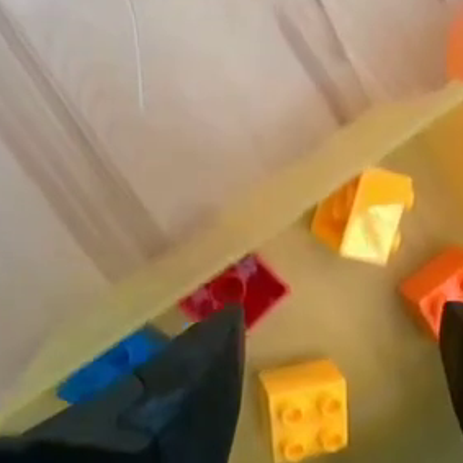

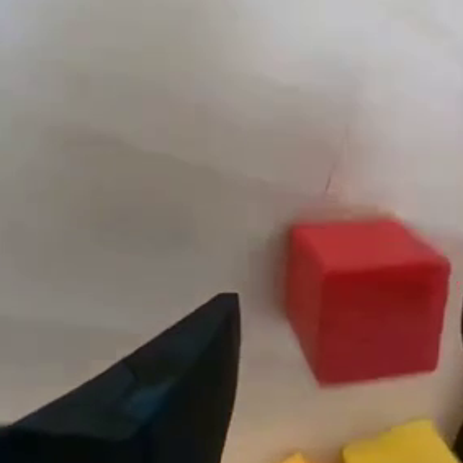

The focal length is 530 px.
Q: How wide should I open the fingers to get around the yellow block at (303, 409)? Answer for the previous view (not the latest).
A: 3.2 cm
